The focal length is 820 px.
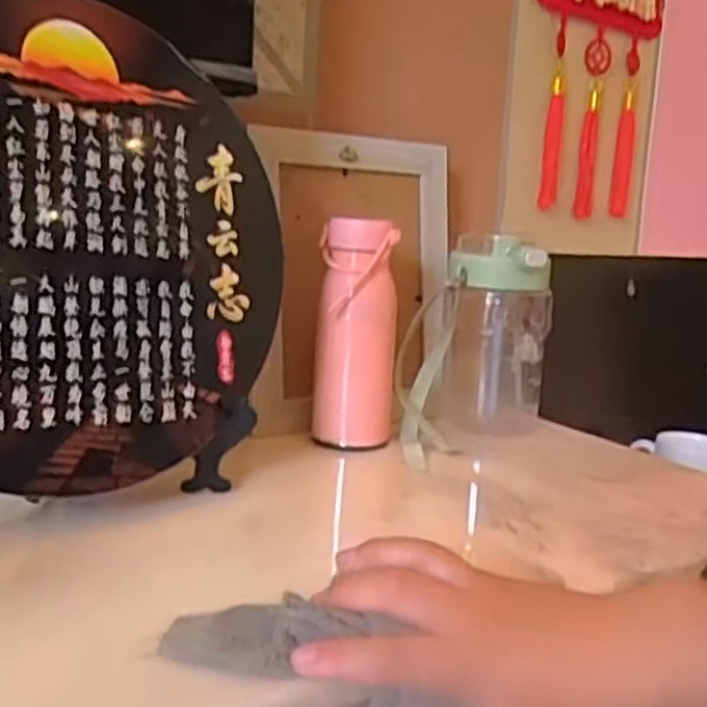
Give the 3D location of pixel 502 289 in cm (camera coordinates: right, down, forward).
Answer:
(12.7, -5.4, 69.6)

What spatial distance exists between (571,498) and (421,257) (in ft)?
0.952

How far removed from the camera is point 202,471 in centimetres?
54.2

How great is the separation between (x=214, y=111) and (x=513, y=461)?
346mm

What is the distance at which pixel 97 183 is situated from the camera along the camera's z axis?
48.1cm

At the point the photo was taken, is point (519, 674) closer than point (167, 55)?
Yes

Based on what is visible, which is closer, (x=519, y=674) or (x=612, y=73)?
(x=519, y=674)

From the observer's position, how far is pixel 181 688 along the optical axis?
335mm

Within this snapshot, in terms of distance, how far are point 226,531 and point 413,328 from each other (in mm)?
309

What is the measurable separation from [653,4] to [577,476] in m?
0.626

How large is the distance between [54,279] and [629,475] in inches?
17.00

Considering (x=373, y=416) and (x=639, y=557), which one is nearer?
(x=639, y=557)

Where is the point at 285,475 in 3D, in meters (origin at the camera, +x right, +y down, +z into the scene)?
(-0.049, 0.089, 0.599)

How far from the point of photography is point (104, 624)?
1.244ft

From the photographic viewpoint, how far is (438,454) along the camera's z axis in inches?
25.86

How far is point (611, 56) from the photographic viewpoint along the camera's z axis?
0.933 metres

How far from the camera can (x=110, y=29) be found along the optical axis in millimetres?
486

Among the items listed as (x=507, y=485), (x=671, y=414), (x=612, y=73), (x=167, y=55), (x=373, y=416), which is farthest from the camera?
(x=671, y=414)

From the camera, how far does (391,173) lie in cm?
74.1

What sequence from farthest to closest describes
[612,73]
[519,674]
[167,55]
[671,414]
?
[671,414] > [612,73] > [167,55] > [519,674]

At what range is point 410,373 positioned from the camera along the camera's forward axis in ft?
2.478

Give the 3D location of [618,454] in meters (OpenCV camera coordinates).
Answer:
(0.222, 0.085, 0.692)

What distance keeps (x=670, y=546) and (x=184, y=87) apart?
0.420 meters
